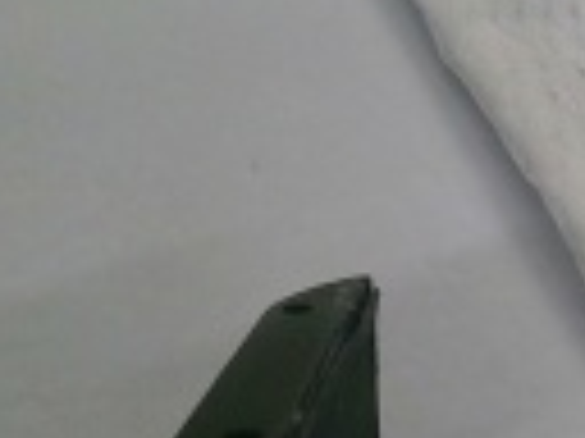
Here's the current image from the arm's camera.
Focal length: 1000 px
**depth from camera for the surface at [486, 139]
I need it in cm.**
16.8 centimeters

**Looking at this photo, what's the depth of the surface at [43, 15], in cm?**
17.0 centimeters

**Work out how far the surface at [317, 139] is from the camera's viewpoint. I need it in cm.**
16.5 centimeters

**what's the real distance the surface at [221, 344] to the surface at [486, 139]
I need it in cm.**
5.7 centimeters

